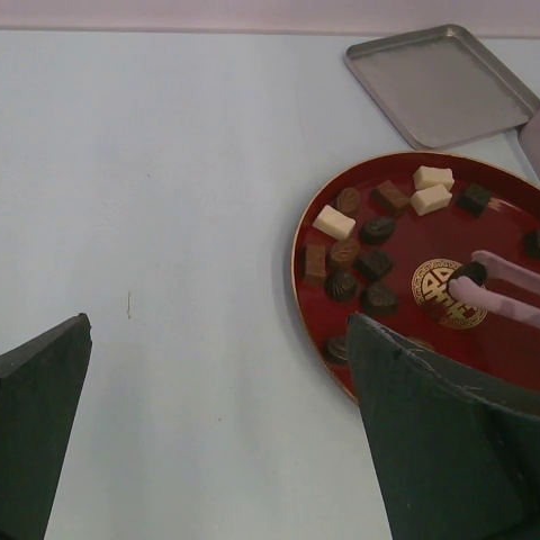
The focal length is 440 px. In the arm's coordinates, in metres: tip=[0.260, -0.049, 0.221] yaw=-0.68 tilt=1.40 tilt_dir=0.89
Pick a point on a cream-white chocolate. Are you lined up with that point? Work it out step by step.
Cream-white chocolate: pixel (332, 222)
Where the gripper would land if lowered straight down: (211, 435)
Error right in the image ≈ 0.113 m
Error up in the image ≈ 0.190 m
Image right, in the arm's axes = (cos(yaw), sin(yaw)) = (cos(-0.68), sin(-0.68)) = (0.778, -0.629)
Image up, in the arm's axes = (-sin(yaw), cos(yaw)) = (0.629, 0.778)
Move = error right × image right + error up × image up = 0.113 × (0.778, -0.629) + 0.190 × (0.629, 0.778) = (0.207, 0.077) m
New position = tip + move = (0.260, -0.049) + (0.207, 0.077) = (0.467, 0.028) m
Distance to move = √(0.207² + 0.077²) = 0.221 m
Lined up (within 0.02 m)? 0.221 ≥ 0.02, so no
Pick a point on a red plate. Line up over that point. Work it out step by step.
Red plate: pixel (514, 351)
Where the gripper would land if lowered straight down: (211, 435)
Error right in the image ≈ 0.260 m
Error up in the image ≈ 0.068 m
Image right, in the arm's axes = (cos(yaw), sin(yaw)) = (cos(-0.68), sin(-0.68)) = (0.778, -0.629)
Image up, in the arm's axes = (-sin(yaw), cos(yaw)) = (0.629, 0.778)
Move = error right × image right + error up × image up = 0.260 × (0.778, -0.629) + 0.068 × (0.629, 0.778) = (0.245, -0.111) m
New position = tip + move = (0.260, -0.049) + (0.245, -0.111) = (0.505, -0.160) m
Distance to move = √(0.245² + (-0.111)²) = 0.269 m
Lined up before the move (within 0.02 m)? 0.269 ≥ 0.02, so no
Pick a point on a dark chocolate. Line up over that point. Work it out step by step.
Dark chocolate: pixel (377, 230)
Where the gripper would land if lowered straight down: (211, 435)
Error right in the image ≈ 0.155 m
Error up in the image ≈ 0.182 m
Image right, in the arm's axes = (cos(yaw), sin(yaw)) = (cos(-0.68), sin(-0.68)) = (0.778, -0.629)
Image up, in the arm's axes = (-sin(yaw), cos(yaw)) = (0.629, 0.778)
Move = error right × image right + error up × image up = 0.155 × (0.778, -0.629) + 0.182 × (0.629, 0.778) = (0.235, 0.044) m
New position = tip + move = (0.260, -0.049) + (0.235, 0.044) = (0.495, -0.005) m
Distance to move = √(0.235² + 0.044²) = 0.239 m
Lined up before the move (within 0.02 m)? 0.239 ≥ 0.02, so no
